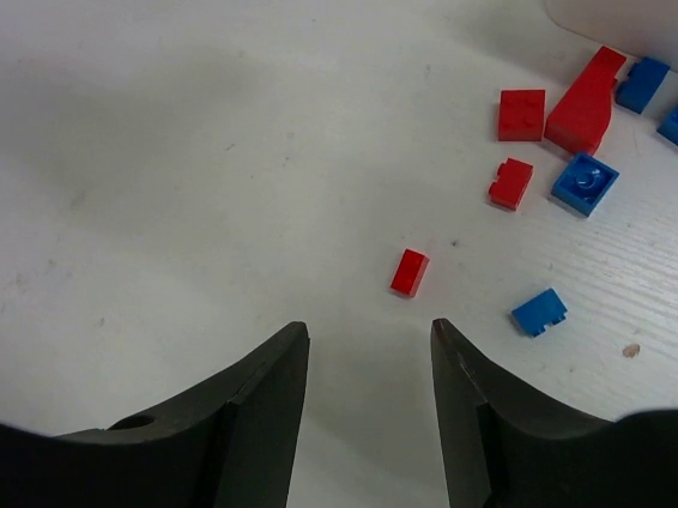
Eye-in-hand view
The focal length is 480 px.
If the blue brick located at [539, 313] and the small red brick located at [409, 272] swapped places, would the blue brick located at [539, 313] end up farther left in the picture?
yes
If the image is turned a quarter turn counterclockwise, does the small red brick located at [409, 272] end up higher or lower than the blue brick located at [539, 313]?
lower
